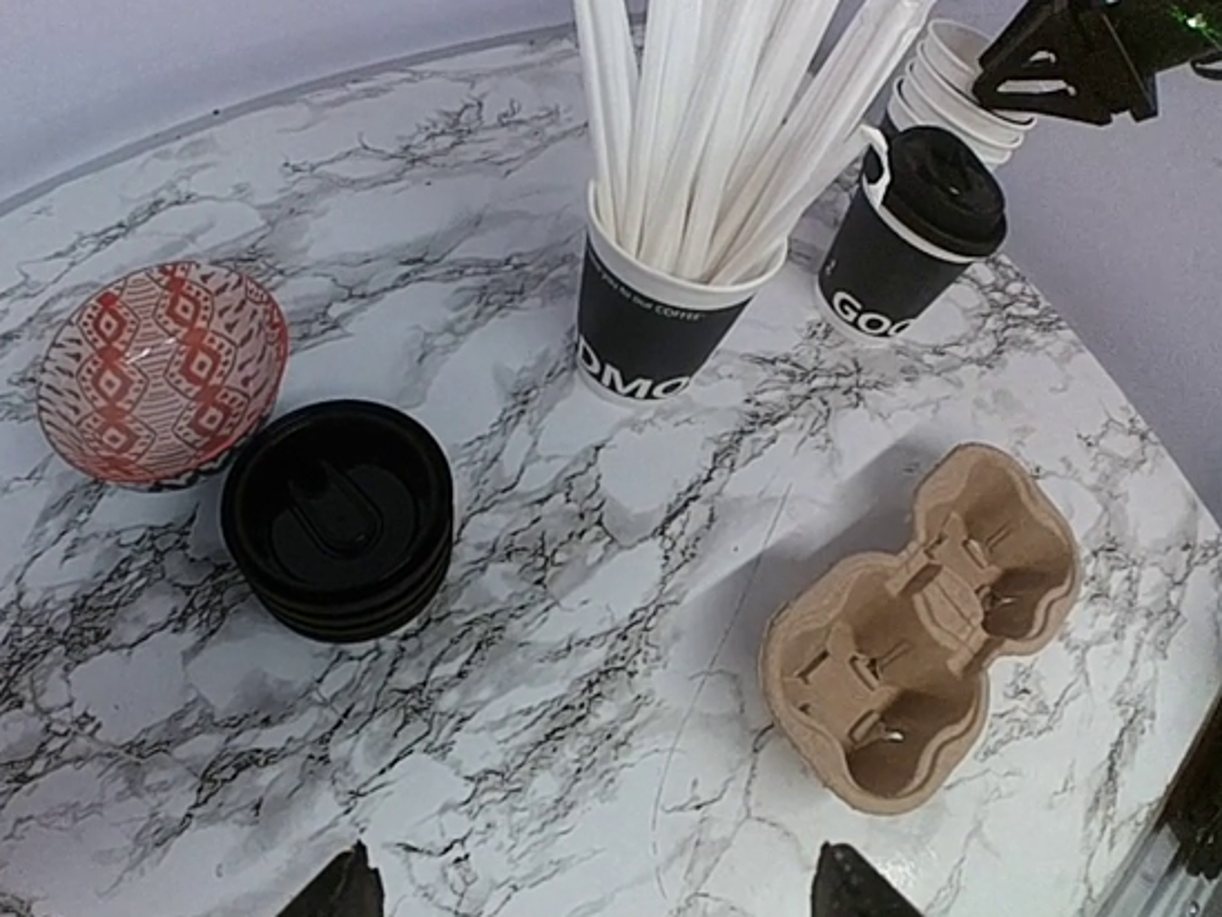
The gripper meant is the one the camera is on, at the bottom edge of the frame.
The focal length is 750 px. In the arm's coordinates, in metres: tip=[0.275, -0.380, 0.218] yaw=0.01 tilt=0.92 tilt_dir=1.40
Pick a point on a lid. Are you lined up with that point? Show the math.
Lid: pixel (340, 494)
Spot straight below the gripper: (487, 865)
Error right in the image ≈ -0.067 m
Error up in the image ≈ 0.140 m
Image right, in the arm's axes = (cos(yaw), sin(yaw)) = (cos(0.01), sin(0.01)) = (1.000, 0.010)
Image up, in the arm's axes = (-sin(yaw), cos(yaw)) = (-0.010, 1.000)
Move = error right * image right + error up * image up = -0.067 * (1.000, 0.010) + 0.140 * (-0.010, 1.000) = (-0.068, 0.139) m
Target = tip + move = (0.275, -0.380) + (-0.068, 0.139) = (0.207, -0.241) m
Length of the move = sqrt((-0.068)^2 + 0.139^2) = 0.155 m
Lined up (within 0.02 m)? 0.155 >= 0.02, so no
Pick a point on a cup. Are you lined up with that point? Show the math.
Cup: pixel (924, 217)
Spot straight below the gripper: (487, 865)
Error right in the image ≈ 0.192 m
Error up in the image ≈ 0.278 m
Image right, in the arm's axes = (cos(yaw), sin(yaw)) = (cos(0.01), sin(0.01)) = (1.000, 0.010)
Image up, in the arm's axes = (-sin(yaw), cos(yaw)) = (-0.010, 1.000)
Move = error right * image right + error up * image up = 0.192 * (1.000, 0.010) + 0.278 * (-0.010, 1.000) = (0.189, 0.280) m
Target = tip + move = (0.275, -0.380) + (0.189, 0.280) = (0.464, -0.100) m
Length of the move = sqrt(0.189^2 + 0.280^2) = 0.338 m
Lined up (within 0.02 m)? 0.338 >= 0.02, so no
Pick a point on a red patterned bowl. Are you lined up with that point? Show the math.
Red patterned bowl: pixel (161, 373)
Spot straight below the gripper: (487, 865)
Error right in the image ≈ -0.173 m
Error up in the image ≈ 0.212 m
Image right, in the arm's axes = (cos(yaw), sin(yaw)) = (cos(0.01), sin(0.01)) = (1.000, 0.010)
Image up, in the arm's axes = (-sin(yaw), cos(yaw)) = (-0.010, 1.000)
Move = error right * image right + error up * image up = -0.173 * (1.000, 0.010) + 0.212 * (-0.010, 1.000) = (-0.175, 0.210) m
Target = tip + move = (0.275, -0.380) + (-0.175, 0.210) = (0.100, -0.170) m
Length of the move = sqrt((-0.175)^2 + 0.210^2) = 0.273 m
Lined up (within 0.02 m)? 0.273 >= 0.02, so no
